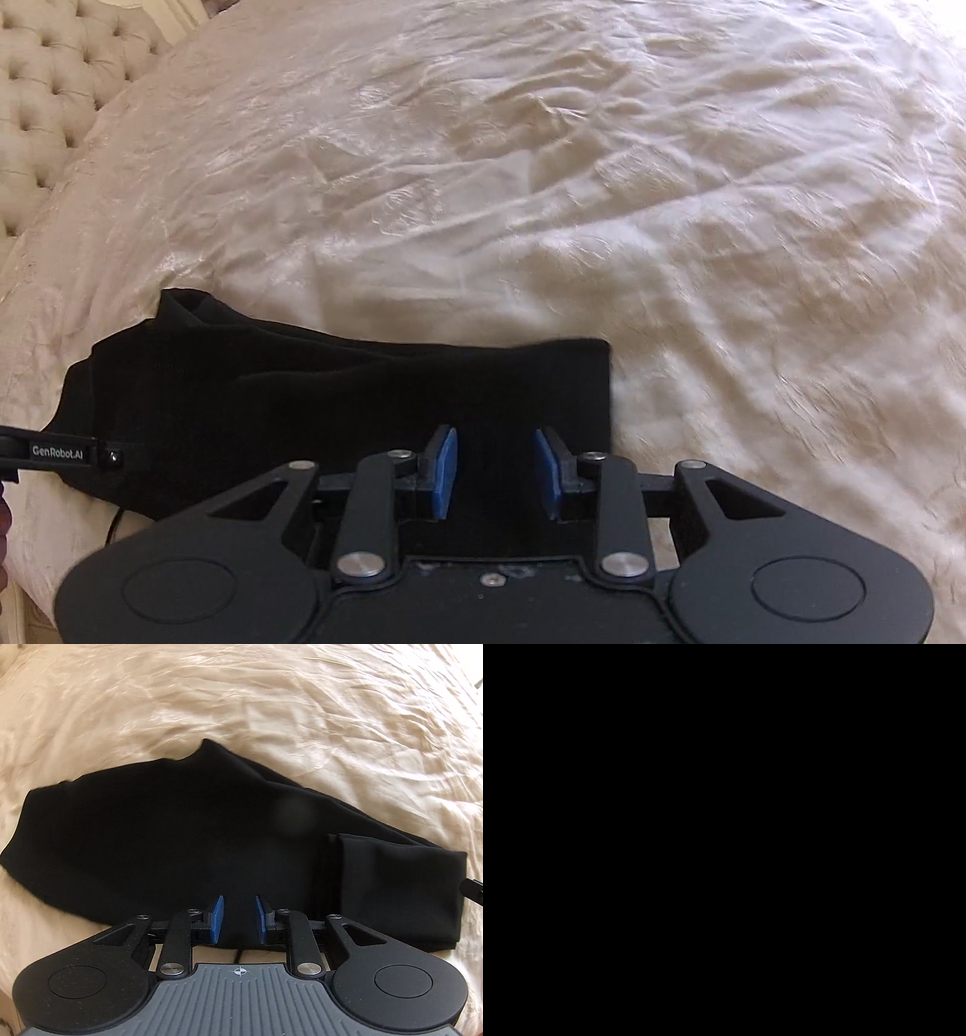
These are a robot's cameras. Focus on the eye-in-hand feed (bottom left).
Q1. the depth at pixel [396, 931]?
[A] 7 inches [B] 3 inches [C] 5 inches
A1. [A]

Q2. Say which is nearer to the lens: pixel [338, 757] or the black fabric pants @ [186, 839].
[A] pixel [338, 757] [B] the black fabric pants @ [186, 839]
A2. [B]

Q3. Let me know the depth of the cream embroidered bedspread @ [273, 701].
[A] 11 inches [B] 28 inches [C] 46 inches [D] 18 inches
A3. [A]

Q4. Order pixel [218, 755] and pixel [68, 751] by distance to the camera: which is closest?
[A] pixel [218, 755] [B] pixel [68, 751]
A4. [A]

